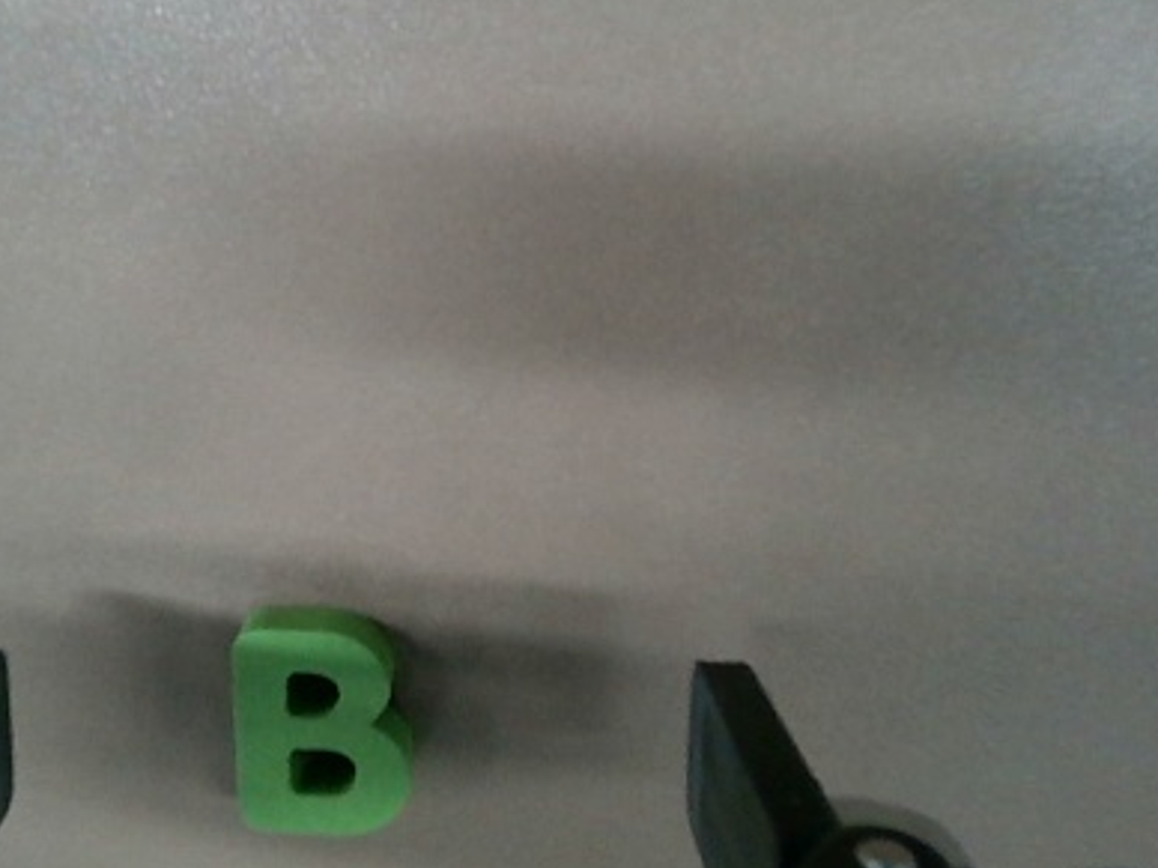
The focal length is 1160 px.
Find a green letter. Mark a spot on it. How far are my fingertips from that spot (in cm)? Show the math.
Where the fingertips would meet: at (351, 715), depth ≈ 16.4 cm
Green letter: at (326, 756), depth ≈ 16.8 cm
Ahead = object depth - fingertip depth = 16.8 - 16.4 = 0.4 cm
Right of the fingertips ≈ -0.4 cm
Down from the fingertips ≈ 0.7 cm
Total distance = √(ahead² + right² + down²) = √(0.4² + (-0.4)² + 0.7²) = 0.9 cm
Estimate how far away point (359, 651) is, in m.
0.158
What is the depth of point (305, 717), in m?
0.160
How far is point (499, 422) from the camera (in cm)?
16.2
